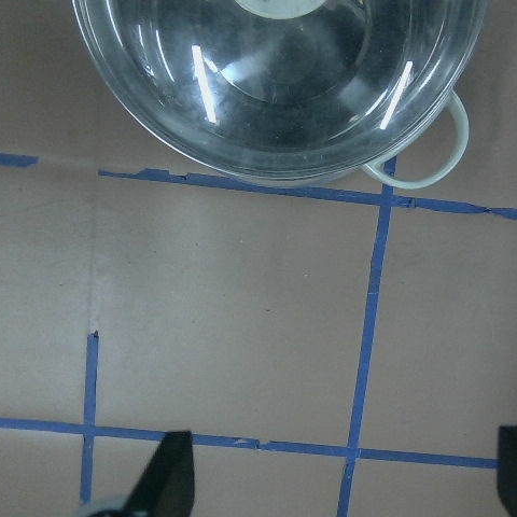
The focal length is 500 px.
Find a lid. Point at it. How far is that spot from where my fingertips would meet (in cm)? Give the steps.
Where the fingertips would meet: pixel (341, 438), depth: about 16.0 cm
Lid: pixel (289, 91), depth: about 39.5 cm
Ahead = object depth - fingertip depth = 39.5 - 16.0 = 23.5 cm
Right of the fingertips: about -2.4 cm
Down from the fingertips: about -19.0 cm
Distance = sqrt(ahead^2 + right^2 + down^2) = sqrt(23.5^2 + (-2.4)^2 + (-19.0)^2) = 30.3 cm
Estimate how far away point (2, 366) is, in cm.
44.9
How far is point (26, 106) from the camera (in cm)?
41.6
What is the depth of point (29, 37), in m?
0.41
